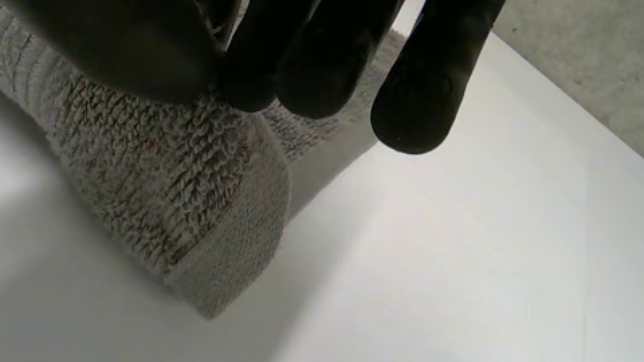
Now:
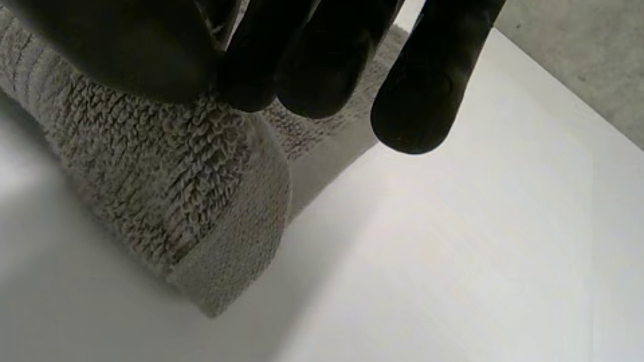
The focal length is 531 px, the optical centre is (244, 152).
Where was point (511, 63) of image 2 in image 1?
[508, 66]
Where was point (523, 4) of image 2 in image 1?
[519, 8]
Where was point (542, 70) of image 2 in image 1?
[538, 73]
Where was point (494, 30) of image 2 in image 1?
[492, 31]
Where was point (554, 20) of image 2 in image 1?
[550, 24]
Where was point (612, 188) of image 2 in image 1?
[608, 191]
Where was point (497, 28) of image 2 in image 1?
[494, 31]
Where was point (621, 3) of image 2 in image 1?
[617, 7]
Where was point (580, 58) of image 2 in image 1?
[575, 61]
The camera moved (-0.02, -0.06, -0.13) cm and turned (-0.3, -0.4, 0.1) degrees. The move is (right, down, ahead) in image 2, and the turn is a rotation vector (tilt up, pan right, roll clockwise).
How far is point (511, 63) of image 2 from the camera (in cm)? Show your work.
Same point in image 1: (508, 66)
Lens distortion: small
Corrected for the turn = (508, 66) rotated by (0.3, 0.4, -0.1) degrees = (513, 62)
Disparity in x = 513 − 511 = 2 px, too small to triangulate
Depth by eye ≈ 57.2 cm
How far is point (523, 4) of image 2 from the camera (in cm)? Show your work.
Same point in image 1: (519, 8)
Lens distortion: small
Corrected for the turn = (519, 8) rotated by (0.3, 0.4, -0.1) degrees = (524, 4)
Disparity in x = 524 − 523 = 1 px, too small to triangulate
Depth by eye ≈ 62.6 cm
